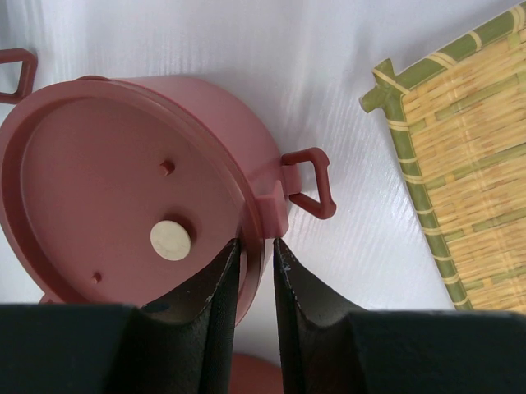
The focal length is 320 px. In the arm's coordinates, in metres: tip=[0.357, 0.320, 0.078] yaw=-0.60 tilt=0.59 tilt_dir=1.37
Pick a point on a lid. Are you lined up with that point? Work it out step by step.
Lid: at (123, 189)
Spot straight below the gripper: (254, 243)
Error right in the picture: about -0.065 m
Error up in the picture: about 0.021 m
Picture right, in the arm's axes = (cos(yaw), sin(yaw)) = (cos(-0.60), sin(-0.60)) = (0.825, -0.565)
Picture up, in the arm's axes = (-sin(yaw), cos(yaw)) = (0.565, 0.825)
Move = error right * picture right + error up * picture up = -0.065 * (0.825, -0.565) + 0.021 * (0.565, 0.825) = (-0.042, 0.054) m
Target = tip + move = (0.357, 0.320) + (-0.042, 0.054) = (0.315, 0.374) m
Distance to move = sqrt((-0.042)^2 + 0.054^2) = 0.068 m
Lined up (within 0.02 m)? 0.068 >= 0.02, so no
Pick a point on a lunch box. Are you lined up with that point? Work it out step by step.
Lunch box: at (238, 139)
Spot straight below the gripper: (254, 243)
Error right in the picture: about -0.009 m
Error up in the picture: about 0.046 m
Picture right, in the arm's axes = (cos(yaw), sin(yaw)) = (cos(-0.60), sin(-0.60)) = (0.825, -0.565)
Picture up, in the arm's axes = (-sin(yaw), cos(yaw)) = (0.565, 0.825)
Move = error right * picture right + error up * picture up = -0.009 * (0.825, -0.565) + 0.046 * (0.565, 0.825) = (0.019, 0.043) m
Target = tip + move = (0.357, 0.320) + (0.019, 0.043) = (0.376, 0.363) m
Distance to move = sqrt(0.019^2 + 0.043^2) = 0.047 m
Lined up (within 0.02 m)? 0.047 >= 0.02, so no
